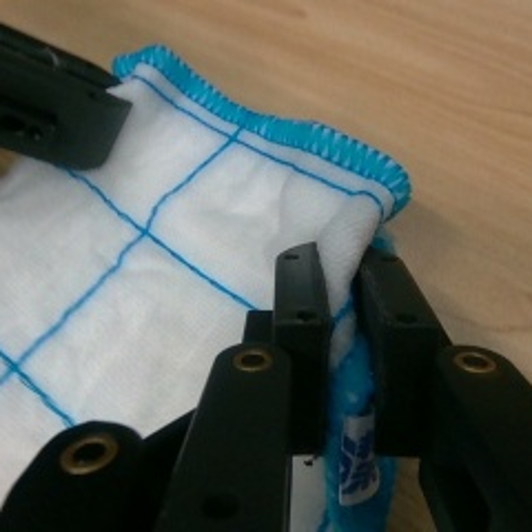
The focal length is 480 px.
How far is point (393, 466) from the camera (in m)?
0.08
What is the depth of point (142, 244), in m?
0.12
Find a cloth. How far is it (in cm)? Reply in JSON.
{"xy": [54, 320], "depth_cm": 12.3}
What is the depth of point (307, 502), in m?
0.08
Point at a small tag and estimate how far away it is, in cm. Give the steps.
Pixel: (357, 459)
Edges: (360, 417), (360, 502)
Size in the image = 502 - 417 = 85 px
Actual size: about 1.4 cm
Depth = focal length * actual size / size in the image = 480 * 1.4 / 85 = 7.9 cm
